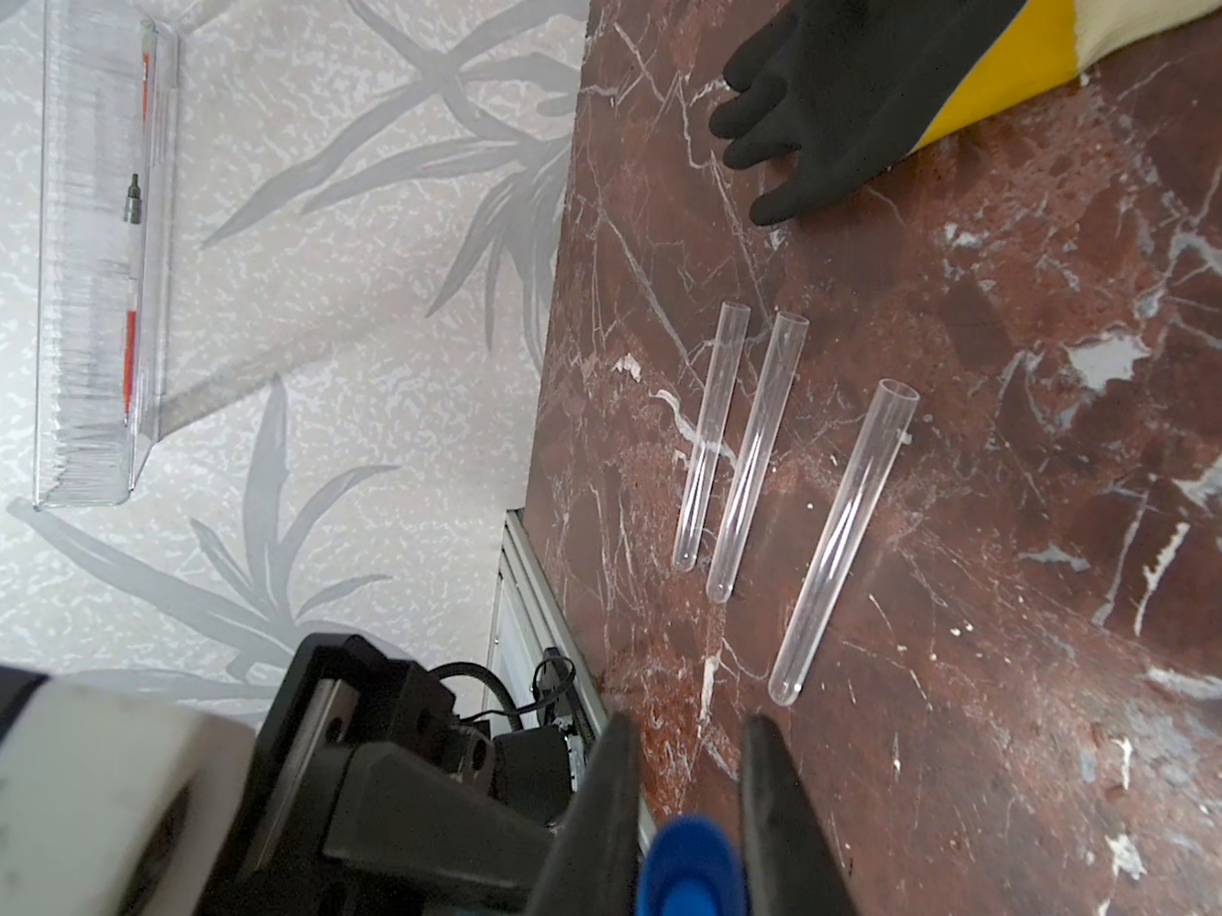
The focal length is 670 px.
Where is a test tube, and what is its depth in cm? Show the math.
Pixel: (789, 325)
Opposite edges: (714, 600), (793, 314)
Apparent span = sqrt((793 - 714)^2 + (600 - 314)^2) = 297 px
True span ≈ 15.2 cm
Distance = focal length * true span / apparent span = 670 * 15.2 / 297 = 34.3 cm
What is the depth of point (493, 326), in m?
0.72
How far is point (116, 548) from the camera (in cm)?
62.9
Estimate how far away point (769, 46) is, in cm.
30.4
